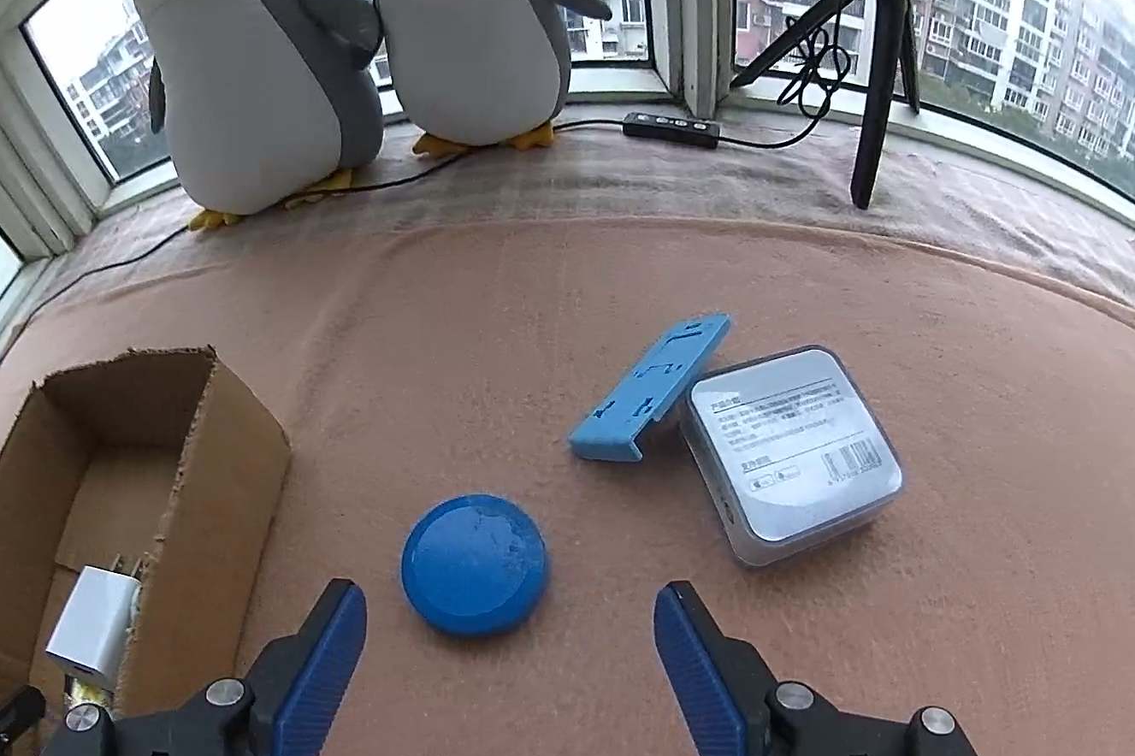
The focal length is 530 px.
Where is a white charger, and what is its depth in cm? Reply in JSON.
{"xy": [85, 646], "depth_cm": 14.9}
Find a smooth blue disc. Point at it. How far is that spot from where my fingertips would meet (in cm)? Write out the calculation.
Where the fingertips would meet: pixel (513, 596), depth ~ 12.9 cm
Smooth blue disc: pixel (474, 561), depth ~ 17.4 cm
Forward = object depth - fingertip depth = 17.4 - 12.9 = 4.5 cm
Right of the fingertips ~ -1.3 cm
Down from the fingertips ~ 0.1 cm
Total distance = sqrt(forward**2 + right**2 + down**2) = sqrt(4.5**2 + (-1.3)**2 + 0.1**2) = 4.7 cm
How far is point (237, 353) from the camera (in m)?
0.272
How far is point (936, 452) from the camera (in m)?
0.174
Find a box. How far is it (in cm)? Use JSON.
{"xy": [793, 453], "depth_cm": 16.2}
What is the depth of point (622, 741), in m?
0.148
